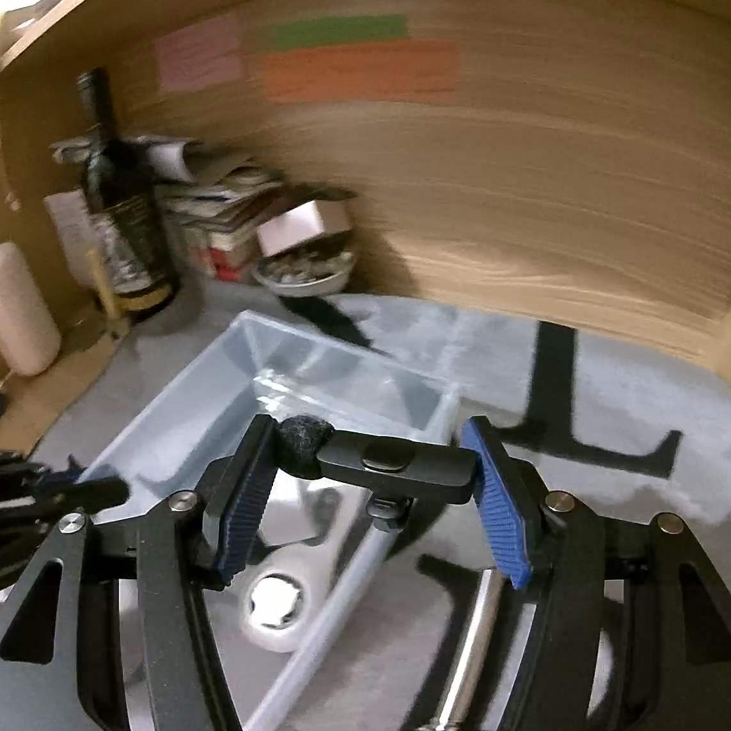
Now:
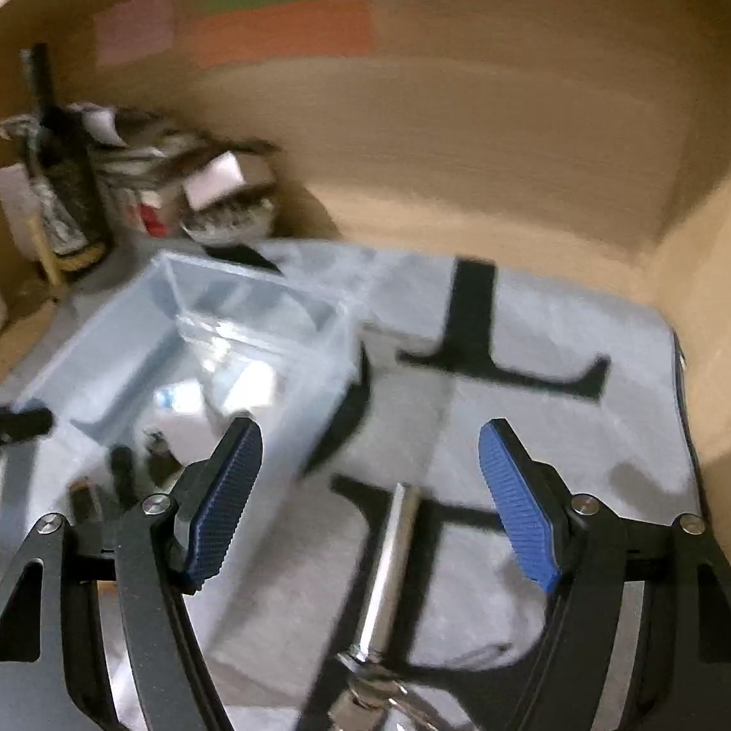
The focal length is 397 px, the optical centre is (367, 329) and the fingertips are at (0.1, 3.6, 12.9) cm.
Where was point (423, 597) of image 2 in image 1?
[499, 674]
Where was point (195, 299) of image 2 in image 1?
[272, 359]
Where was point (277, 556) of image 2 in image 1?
[361, 633]
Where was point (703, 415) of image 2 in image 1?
out of view
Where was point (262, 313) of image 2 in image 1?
[343, 381]
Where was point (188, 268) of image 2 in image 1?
[269, 330]
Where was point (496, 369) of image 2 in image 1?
[578, 445]
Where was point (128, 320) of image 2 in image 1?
[203, 382]
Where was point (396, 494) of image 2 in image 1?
[484, 577]
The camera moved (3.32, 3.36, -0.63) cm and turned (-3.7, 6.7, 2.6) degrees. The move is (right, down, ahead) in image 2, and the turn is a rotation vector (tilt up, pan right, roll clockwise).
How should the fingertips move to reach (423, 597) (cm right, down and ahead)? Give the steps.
In image 1: (499, 674)
Lens distortion: too large to triangulate
Estimated depth ≈ 16.9 cm
Right of the camera ≈ 2.9 cm
Down from the camera ≈ 13.8 cm
Offset = (right, down, depth) - fingertips = (2.9, 13.8, 16.9) - (0.1, 3.6, 12.9) = (2.8, 10.2, 4.0) cm
Is that point where the fingertips would close? no
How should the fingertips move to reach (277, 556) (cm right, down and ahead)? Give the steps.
In image 1: (361, 633)
Lens distortion: too large to triangulate
Estimated depth ≈ 18.7 cm
Right of the camera ≈ -4.9 cm
Down from the camera ≈ 12.4 cm
Offset = (right, down, depth) - fingertips = (-4.9, 12.4, 18.7) - (0.1, 3.6, 12.9) = (-5.0, 8.8, 5.8) cm
Is that point where the fingertips would close? no
